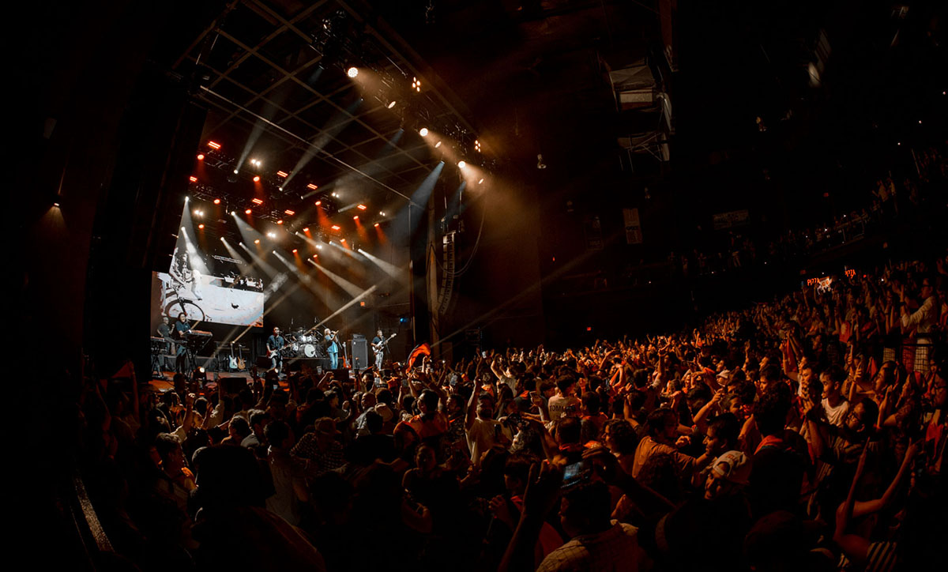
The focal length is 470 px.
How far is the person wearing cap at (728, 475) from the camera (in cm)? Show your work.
Edge pixels: (728, 450), (727, 494)
Physical size ≈ 22.3 cm
Size in the image = √((728 − 727)² + (494 − 450)²) = 44 px
Depth = focal length × physical size / size in the image = 470 × 22.3 / 44 = 238.2 cm
